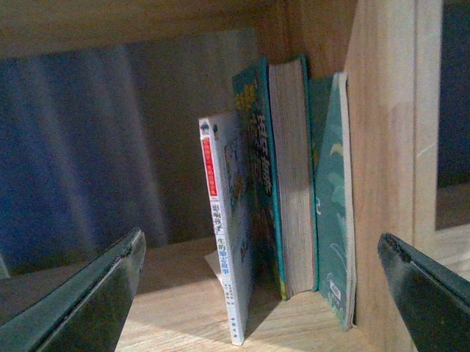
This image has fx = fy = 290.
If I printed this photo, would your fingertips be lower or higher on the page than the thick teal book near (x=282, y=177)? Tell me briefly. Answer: In the photo, the fingertips appear lower than the thick teal book near (x=282, y=177).
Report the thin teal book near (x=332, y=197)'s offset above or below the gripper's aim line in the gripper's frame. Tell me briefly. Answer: Go 7.3cm down.
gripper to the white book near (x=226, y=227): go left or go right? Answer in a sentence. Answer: To center on the white book near (x=226, y=227), the arm must translate left.
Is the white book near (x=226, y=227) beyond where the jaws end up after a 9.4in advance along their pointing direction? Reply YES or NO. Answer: NO
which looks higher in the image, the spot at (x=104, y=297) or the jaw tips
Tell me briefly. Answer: The jaw tips are higher in the image.
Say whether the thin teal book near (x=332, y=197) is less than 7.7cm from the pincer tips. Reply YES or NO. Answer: NO
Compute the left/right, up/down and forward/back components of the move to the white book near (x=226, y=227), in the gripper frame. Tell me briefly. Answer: It's 1.5cm to the left, 8.7cm down and 11.3cm forward.
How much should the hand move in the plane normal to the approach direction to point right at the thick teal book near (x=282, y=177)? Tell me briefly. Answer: Move 3.9cm to the right and 7.2cm down.
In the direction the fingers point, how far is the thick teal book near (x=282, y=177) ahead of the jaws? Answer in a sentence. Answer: The fingertips would draw even with the thick teal book near (x=282, y=177) after a forward move of 17.2cm.
